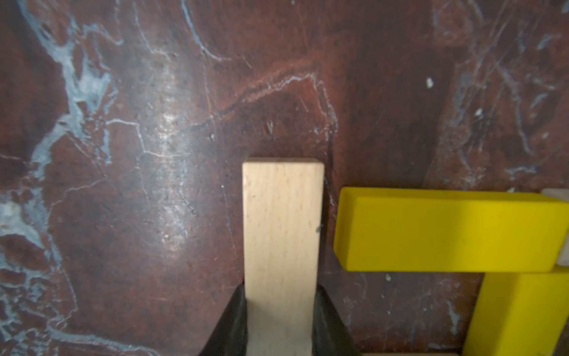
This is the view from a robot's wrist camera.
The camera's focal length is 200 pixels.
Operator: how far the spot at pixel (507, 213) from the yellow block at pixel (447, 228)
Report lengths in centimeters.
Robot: 2.5 cm
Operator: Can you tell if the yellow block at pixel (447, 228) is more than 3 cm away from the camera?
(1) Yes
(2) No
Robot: 1
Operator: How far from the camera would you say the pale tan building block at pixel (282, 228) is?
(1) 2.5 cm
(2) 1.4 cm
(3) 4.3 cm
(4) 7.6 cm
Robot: 4
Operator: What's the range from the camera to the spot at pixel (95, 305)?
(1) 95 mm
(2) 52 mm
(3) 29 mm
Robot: 1
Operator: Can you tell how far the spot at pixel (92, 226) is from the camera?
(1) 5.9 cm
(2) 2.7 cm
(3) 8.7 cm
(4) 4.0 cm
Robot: 3
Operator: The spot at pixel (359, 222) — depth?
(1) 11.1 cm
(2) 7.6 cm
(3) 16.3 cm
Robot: 2
